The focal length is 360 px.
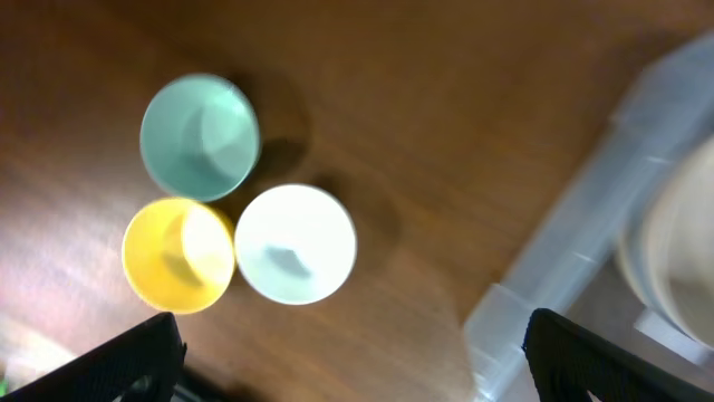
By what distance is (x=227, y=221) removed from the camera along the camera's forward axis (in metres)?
0.385

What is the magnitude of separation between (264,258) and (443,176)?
211 mm

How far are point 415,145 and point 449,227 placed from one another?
0.094m

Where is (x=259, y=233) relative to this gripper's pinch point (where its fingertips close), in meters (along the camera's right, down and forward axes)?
(-0.104, 0.000, 0.293)

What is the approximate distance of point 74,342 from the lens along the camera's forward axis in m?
0.437

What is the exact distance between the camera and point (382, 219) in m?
0.393

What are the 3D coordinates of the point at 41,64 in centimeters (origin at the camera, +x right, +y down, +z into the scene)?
(-35.9, -15.7, 40.8)

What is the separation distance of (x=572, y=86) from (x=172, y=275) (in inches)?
18.76

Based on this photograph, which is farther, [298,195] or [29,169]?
[29,169]

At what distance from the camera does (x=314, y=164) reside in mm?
394

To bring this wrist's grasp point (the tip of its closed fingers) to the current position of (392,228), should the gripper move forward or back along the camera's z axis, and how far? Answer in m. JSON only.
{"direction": "forward", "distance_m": 0.298}

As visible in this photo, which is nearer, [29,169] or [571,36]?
[571,36]

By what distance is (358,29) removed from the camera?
14.85 inches

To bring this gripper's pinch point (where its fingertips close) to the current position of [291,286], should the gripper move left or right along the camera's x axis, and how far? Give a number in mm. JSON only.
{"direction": "left", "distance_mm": 70}

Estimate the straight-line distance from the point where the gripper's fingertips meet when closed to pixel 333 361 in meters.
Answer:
0.351

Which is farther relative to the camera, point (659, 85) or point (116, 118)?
point (116, 118)

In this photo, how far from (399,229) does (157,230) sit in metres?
0.267

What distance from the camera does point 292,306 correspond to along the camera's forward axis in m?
0.411

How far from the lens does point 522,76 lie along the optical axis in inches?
14.51

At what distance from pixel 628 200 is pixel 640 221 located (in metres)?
0.063

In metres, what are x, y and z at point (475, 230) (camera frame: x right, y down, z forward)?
(0.126, 0.030, 0.387)

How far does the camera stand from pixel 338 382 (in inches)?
16.31

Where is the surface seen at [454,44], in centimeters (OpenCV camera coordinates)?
(10.0, -16.2, 37.1)

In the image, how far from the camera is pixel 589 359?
0.232 feet

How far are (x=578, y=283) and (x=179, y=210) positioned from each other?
17.22 inches
